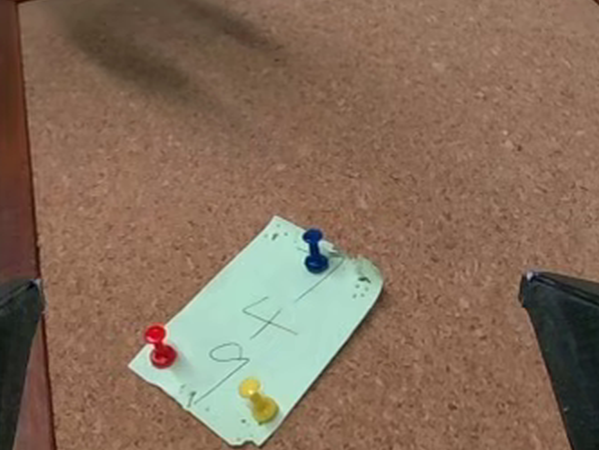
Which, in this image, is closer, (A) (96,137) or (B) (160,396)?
(B) (160,396)

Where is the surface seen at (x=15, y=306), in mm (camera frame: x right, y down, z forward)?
(-38, 11, 92)

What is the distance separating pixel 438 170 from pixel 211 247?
0.089m

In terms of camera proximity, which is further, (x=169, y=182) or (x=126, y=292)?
(x=169, y=182)

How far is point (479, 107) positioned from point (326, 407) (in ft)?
0.474

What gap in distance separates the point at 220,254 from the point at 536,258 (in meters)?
0.105

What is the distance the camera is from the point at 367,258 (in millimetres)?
245

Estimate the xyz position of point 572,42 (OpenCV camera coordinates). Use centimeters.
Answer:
(11.5, -7.7, 31.6)

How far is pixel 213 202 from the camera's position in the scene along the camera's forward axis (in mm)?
266

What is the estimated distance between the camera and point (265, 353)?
0.221 meters

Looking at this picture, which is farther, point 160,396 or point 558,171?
point 558,171

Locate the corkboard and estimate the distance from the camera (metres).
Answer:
(402,128), 0.286 metres

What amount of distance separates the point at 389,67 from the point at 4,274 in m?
0.181

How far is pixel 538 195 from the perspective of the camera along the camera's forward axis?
26.0 cm

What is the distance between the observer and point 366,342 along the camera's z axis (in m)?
0.224

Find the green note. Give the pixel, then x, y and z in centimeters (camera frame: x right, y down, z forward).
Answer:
(258,326), at (-1.4, 3.3, 22.8)

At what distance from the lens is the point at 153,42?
338 mm

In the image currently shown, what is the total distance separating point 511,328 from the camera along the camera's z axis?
0.736 ft

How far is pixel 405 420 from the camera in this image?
0.676ft
